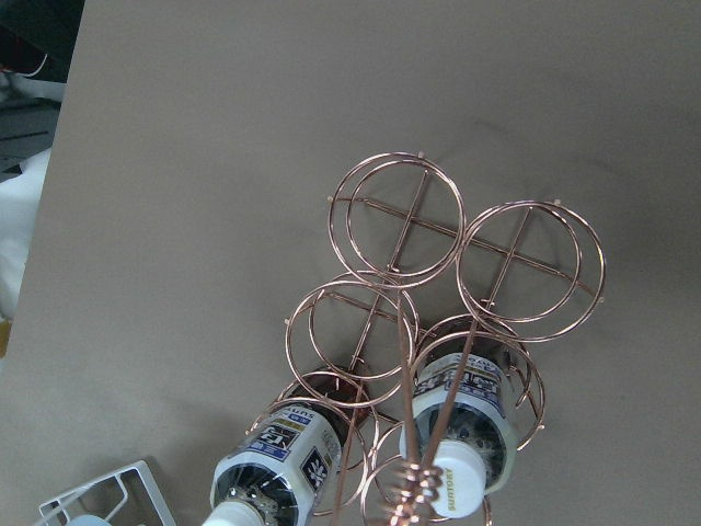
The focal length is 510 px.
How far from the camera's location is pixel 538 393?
42.7cm

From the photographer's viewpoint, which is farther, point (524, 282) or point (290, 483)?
point (524, 282)

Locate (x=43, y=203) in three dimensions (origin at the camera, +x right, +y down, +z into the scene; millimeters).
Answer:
(-305, -62, 504)

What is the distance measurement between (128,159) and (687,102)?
471 millimetres

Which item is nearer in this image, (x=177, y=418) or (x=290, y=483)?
(x=290, y=483)

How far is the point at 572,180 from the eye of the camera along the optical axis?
40.1cm

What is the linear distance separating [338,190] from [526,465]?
285 mm

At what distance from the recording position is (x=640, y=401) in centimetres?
41.1

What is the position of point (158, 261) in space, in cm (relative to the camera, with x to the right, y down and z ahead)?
(-18.4, -0.5, 48.6)

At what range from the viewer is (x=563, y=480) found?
1.415 ft

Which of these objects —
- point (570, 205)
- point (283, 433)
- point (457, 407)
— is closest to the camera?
point (457, 407)

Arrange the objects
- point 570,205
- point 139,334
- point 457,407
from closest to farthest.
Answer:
point 457,407 → point 570,205 → point 139,334

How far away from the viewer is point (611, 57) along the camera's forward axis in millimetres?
385

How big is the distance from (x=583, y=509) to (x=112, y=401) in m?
0.452

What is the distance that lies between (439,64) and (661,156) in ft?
0.603

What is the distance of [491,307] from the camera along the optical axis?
42.6 centimetres

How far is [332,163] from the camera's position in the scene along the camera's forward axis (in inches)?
17.29

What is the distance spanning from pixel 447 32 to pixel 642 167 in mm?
184

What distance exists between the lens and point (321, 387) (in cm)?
43.3

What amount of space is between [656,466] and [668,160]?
24.5cm

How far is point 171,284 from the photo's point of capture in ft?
1.593

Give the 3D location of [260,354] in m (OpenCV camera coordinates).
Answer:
(-0.085, 0.082, 0.475)

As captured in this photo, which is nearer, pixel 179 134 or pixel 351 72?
pixel 351 72
